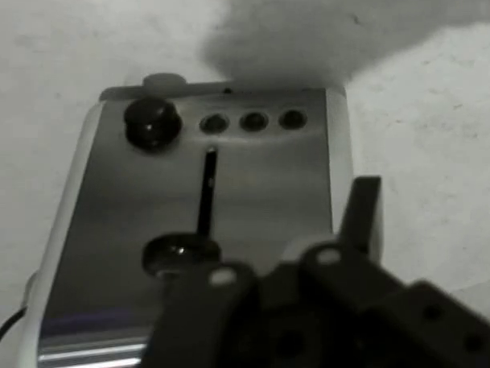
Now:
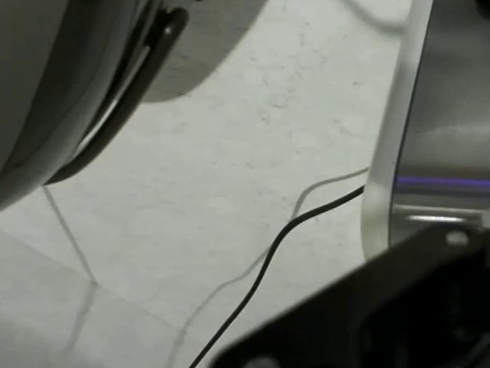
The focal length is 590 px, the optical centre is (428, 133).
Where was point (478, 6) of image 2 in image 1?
[132, 149]
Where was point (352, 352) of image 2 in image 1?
on the gripper
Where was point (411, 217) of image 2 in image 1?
[56, 360]
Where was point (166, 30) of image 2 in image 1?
out of view
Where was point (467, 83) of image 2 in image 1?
[113, 229]
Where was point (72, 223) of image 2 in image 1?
out of view
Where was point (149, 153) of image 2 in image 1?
out of view
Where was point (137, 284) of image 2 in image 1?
out of view
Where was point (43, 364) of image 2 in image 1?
out of view
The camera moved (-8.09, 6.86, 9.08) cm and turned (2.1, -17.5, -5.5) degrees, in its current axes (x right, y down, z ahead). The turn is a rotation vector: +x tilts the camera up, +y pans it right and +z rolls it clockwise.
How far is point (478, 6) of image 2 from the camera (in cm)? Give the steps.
In image 1: (132, 149)
Lens distortion: small
Without the rotation = (132, 149) rotated by (-2.1, 17.5, 5.5) degrees = (332, 151)
Parallax in x = 332 - 478 = -146 px
Pixels from centre = 332 - 428 = -96 px
Depth = (focal length * move right - pixels from centre * move ahead) / parallax = (590 * (-8.09) - (-96) * 9.08) / (-146) = (-4773.1 - (-871.68)) / (-146) = -3901.42 / (-146) = 26.7 cm
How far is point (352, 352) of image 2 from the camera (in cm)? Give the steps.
In image 1: it moves with the camera, so can't triangulate
Depth by eye: about 9.1 cm
